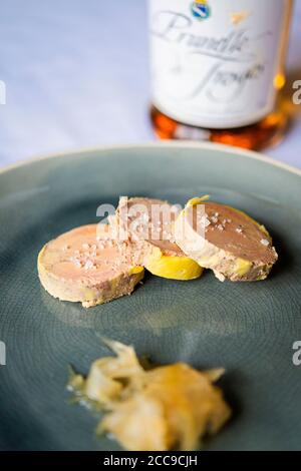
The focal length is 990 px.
Depth estimate for the slice of foie gras located at <86, 267>, please. Measure in mm. Format: JSON -> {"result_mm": 537}
Which object, pixel <181, 227> or pixel <204, 73>, has more distance to the camera? Format: JSON -> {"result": "pixel <204, 73>"}
Give the depth of pixel <177, 240> relative to the camera. Measure in mm. Format: JSON -> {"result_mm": 539}
